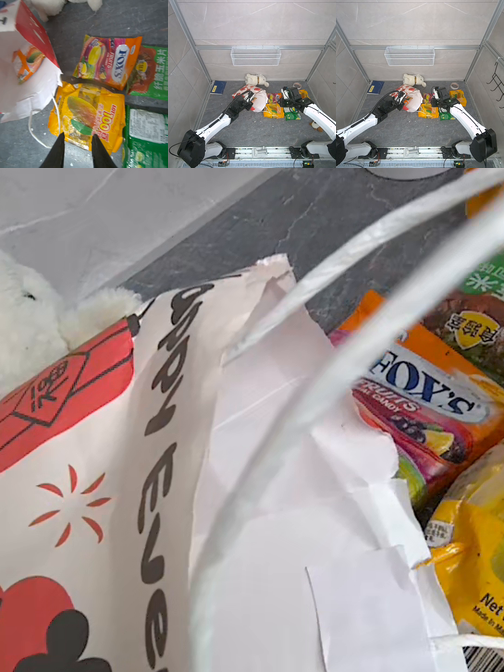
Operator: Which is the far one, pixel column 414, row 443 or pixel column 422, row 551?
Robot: Pixel column 414, row 443 is further.
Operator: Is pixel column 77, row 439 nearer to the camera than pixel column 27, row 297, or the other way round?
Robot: Pixel column 77, row 439 is the nearer one.
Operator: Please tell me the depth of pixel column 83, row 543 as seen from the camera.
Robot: 0.144 m or so.
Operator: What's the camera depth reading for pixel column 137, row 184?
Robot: Its depth is about 0.564 m.
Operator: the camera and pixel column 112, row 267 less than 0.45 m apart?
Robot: no
